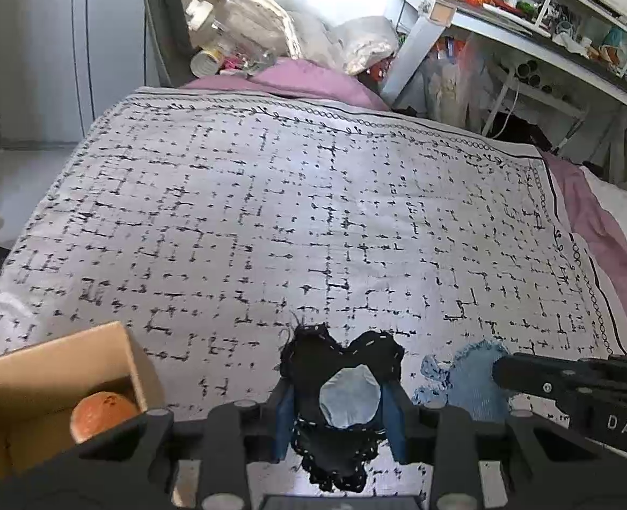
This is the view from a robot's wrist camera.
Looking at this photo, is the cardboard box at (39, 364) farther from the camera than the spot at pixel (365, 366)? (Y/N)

Y

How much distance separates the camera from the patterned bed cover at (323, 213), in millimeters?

477 millimeters or so.

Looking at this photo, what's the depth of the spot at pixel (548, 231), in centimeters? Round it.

Approximately 54 centimeters.

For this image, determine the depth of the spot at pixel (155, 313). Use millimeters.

349 millimeters or so.

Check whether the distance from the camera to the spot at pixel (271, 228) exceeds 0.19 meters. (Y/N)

Y

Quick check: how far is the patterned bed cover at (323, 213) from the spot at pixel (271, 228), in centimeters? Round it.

roughly 7 centimeters

